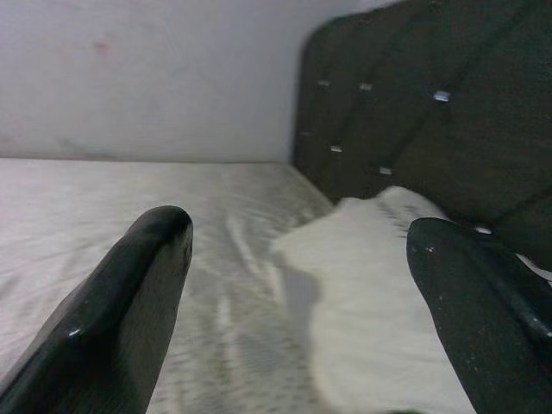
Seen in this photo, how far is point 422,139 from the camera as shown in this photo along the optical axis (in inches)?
25.51

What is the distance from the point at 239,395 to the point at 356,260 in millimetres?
217

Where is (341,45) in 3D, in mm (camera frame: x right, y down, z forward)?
(169, -436, 948)

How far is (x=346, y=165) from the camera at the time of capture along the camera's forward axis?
0.924 m

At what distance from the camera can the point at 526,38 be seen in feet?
1.519

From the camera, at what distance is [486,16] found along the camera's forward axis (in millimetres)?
529

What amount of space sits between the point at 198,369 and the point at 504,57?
591 mm

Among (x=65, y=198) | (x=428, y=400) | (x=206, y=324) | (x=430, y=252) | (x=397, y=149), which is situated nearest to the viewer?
(x=430, y=252)

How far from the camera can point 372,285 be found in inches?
15.73

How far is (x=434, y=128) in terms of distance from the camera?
0.619m

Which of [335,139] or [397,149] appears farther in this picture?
[335,139]

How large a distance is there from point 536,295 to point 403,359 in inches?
11.34

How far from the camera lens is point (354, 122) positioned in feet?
2.903

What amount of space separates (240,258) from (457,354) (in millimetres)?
644

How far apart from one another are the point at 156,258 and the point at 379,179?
2.460 feet

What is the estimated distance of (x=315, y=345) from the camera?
0.402 meters

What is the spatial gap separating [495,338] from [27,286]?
26.65 inches

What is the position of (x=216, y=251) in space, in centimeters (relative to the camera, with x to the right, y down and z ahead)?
(-12.9, 9.2, 72.6)

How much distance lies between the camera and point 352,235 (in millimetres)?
507

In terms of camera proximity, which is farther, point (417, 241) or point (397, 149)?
point (397, 149)

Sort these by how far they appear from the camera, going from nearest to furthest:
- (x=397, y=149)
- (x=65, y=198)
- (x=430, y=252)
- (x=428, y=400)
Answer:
1. (x=430, y=252)
2. (x=428, y=400)
3. (x=397, y=149)
4. (x=65, y=198)

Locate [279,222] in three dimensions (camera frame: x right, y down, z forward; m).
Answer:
(-0.001, 0.041, 0.874)

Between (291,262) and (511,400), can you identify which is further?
(291,262)
